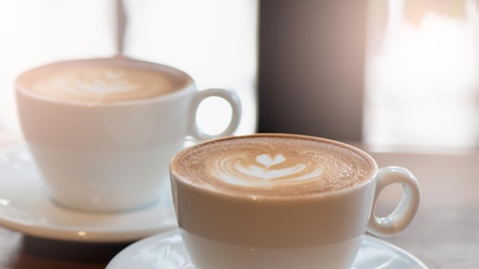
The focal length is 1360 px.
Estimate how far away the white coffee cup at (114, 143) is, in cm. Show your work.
Edge pixels: (17, 110), (242, 110)
Physical size: about 12.7 cm
Size in pixels = 242 - 17 = 225 px
Distance from the camera = focal length * physical size / size in pixels = 1360 * 12.7 / 225 = 76.8 cm
